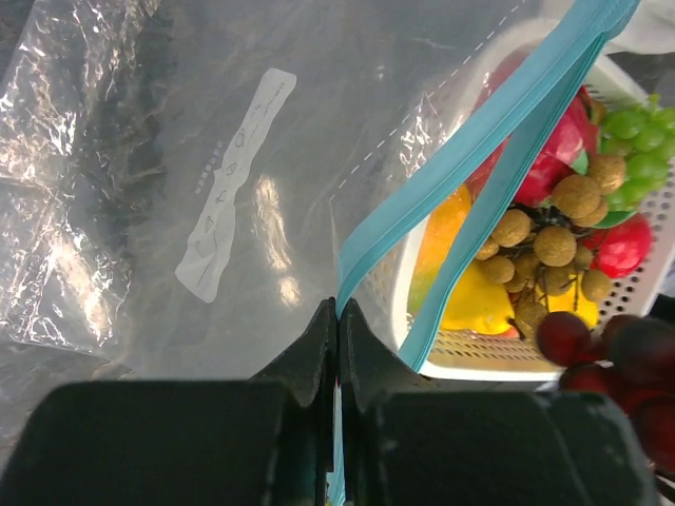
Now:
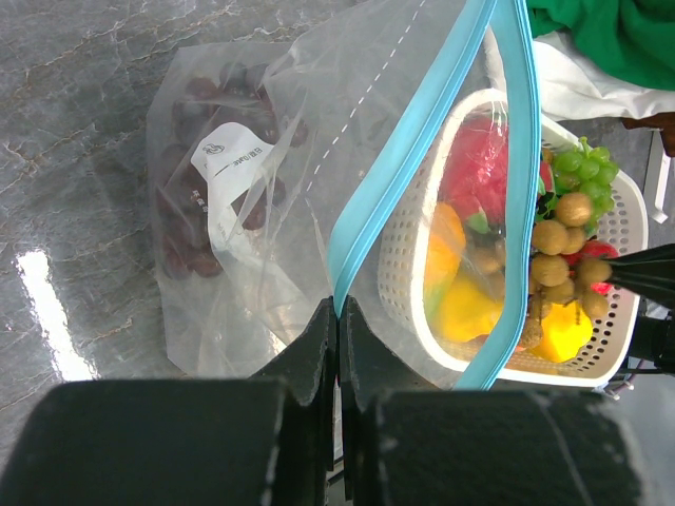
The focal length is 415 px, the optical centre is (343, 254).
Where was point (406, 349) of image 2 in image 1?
[383, 335]
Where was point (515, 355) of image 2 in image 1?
[507, 343]
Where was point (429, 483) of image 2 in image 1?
on the gripper
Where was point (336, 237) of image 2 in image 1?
moved
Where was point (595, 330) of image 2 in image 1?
[601, 312]
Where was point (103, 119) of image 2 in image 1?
out of view
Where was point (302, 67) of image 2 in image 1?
out of view
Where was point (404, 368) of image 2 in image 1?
on the gripper
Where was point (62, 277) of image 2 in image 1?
out of view
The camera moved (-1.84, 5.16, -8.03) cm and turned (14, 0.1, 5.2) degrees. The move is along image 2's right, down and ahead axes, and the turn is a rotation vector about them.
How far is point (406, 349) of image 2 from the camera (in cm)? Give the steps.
Same point in image 1: (383, 335)
Lens distortion: small
Without the rotation = (383, 335) rotated by (-14, -0.1, -5.2) degrees = (398, 443)
Disparity in y = 443 - 349 = 94 px
Pixels from centre = 443 - 254 = 189 px
Depth = (focal length * move down - pixels from centre * move ahead) / disparity = (415 * 5.16 - 189 * (-8.03)) / 94 = (2141.4 - (-1517.67)) / 94 = 3659.07 / 94 = 38.9 cm
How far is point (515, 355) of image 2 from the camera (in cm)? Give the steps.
Same point in image 1: (507, 343)
Lens distortion: small
Without the rotation = (507, 343) rotated by (-14, -0.1, -5.2) degrees = (533, 440)
Disparity in y = 440 - 355 = 85 px
Pixels from centre = 440 - 254 = 186 px
Depth = (focal length * move down - pixels from centre * move ahead) / disparity = (415 * 5.16 - 186 * (-8.03)) / 85 = (2141.4 - (-1493.58)) / 85 = 3634.98 / 85 = 42.8 cm
